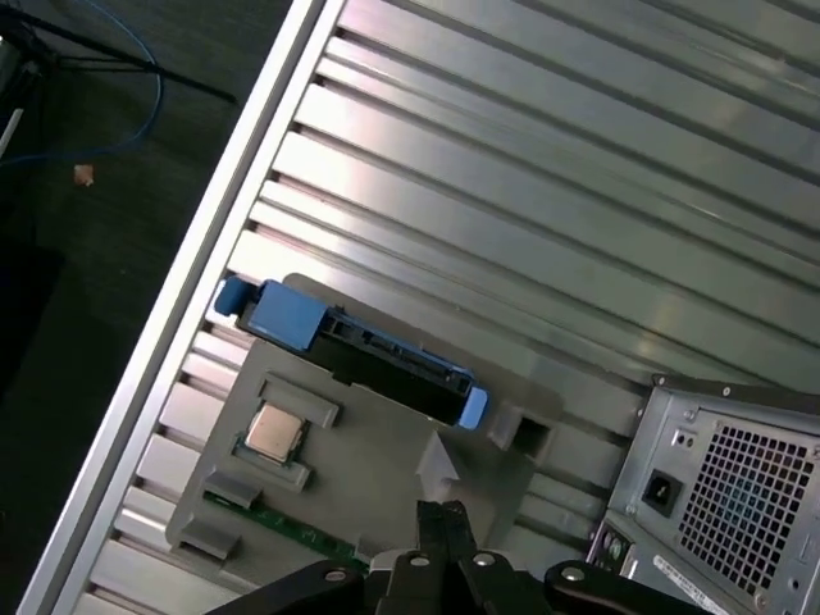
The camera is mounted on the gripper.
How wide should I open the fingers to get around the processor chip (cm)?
3.4 cm

